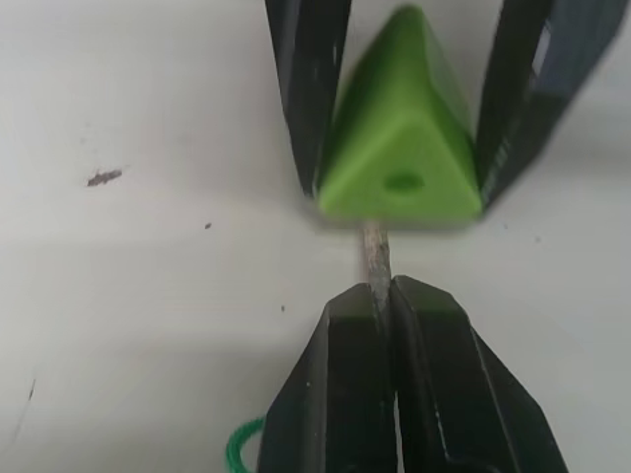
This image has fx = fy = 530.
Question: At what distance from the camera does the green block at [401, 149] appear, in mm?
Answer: 91 mm

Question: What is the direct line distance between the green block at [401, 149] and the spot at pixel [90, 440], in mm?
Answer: 72 mm

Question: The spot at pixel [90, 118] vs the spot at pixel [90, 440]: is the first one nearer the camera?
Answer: no

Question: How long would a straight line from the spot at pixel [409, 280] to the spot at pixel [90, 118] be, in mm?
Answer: 76 mm

